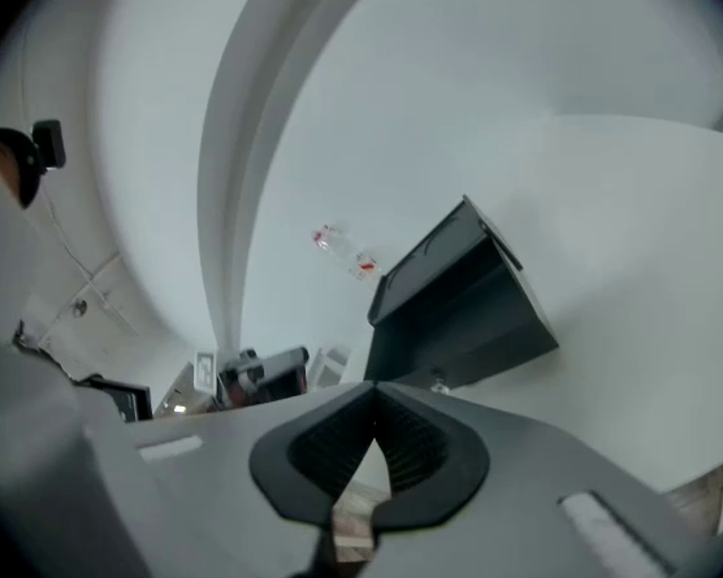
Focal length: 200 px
The additional distance from the camera to the point at (419,231), beyond the point at (260,361), is 32.1 cm.
The vector from the point at (524,235) to the point at (269,208) has a length of 76.5 cm.
The direct distance between the point at (509,403) and the point at (466,142) works out to 53.5 cm.
Comparing how far the point at (269,208) and the point at (466,142) are from the camera, the nearer is the point at (466,142).
